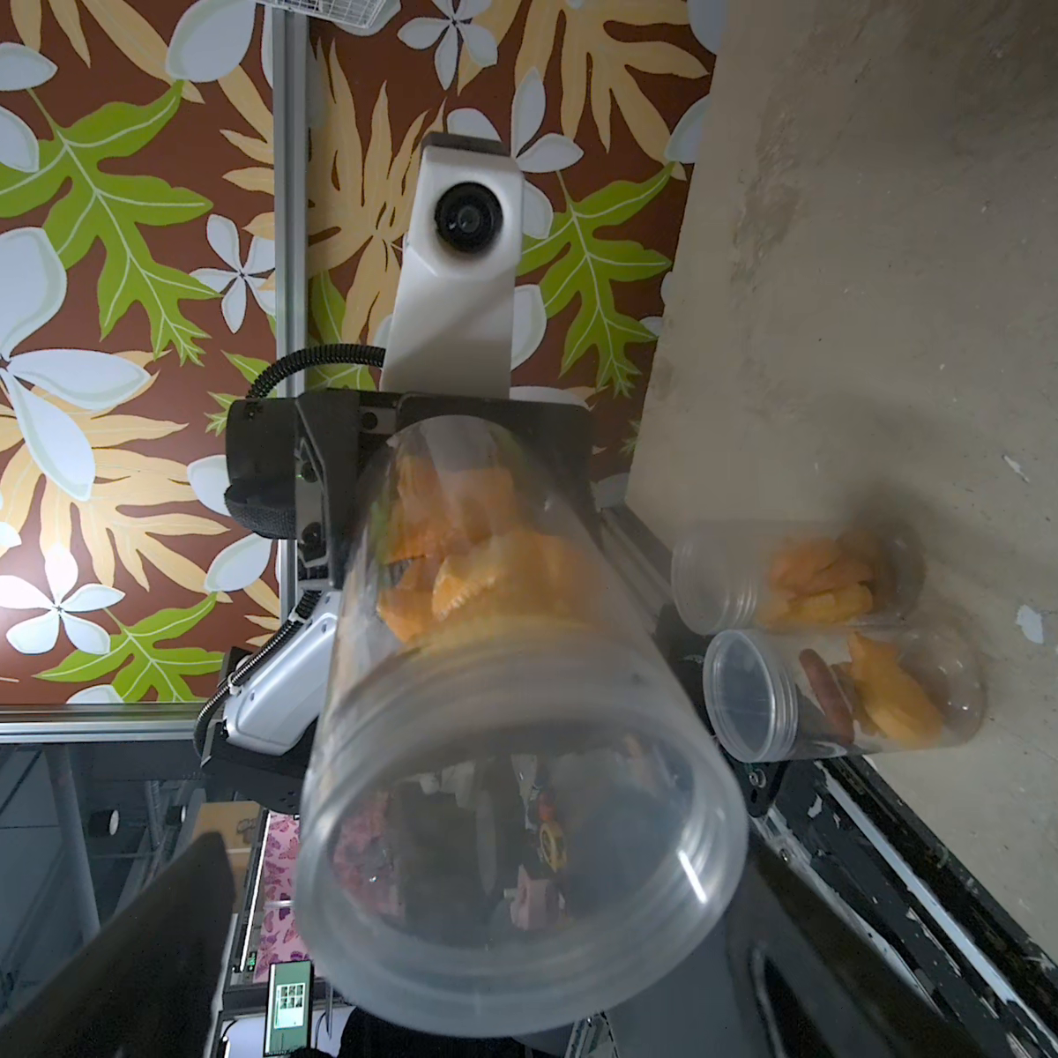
1. Looking at this photo, what's the depth of the jar seen at 828,692? No need to be exact.
Approx. 12 in.
2. Would the jar seen at 828,692 make it through a 5.1 in-wide passage? Yes or no?
Yes.
